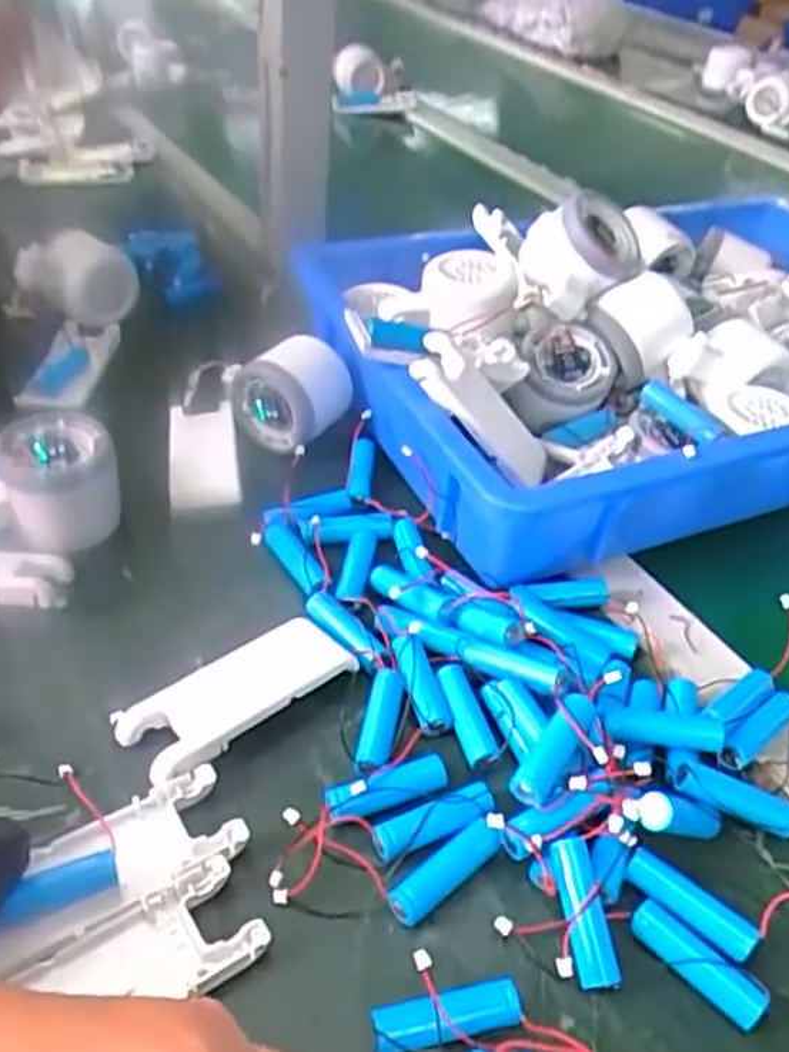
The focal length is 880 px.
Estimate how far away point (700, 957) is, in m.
0.312
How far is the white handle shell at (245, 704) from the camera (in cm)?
39.4
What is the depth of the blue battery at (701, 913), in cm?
33.4
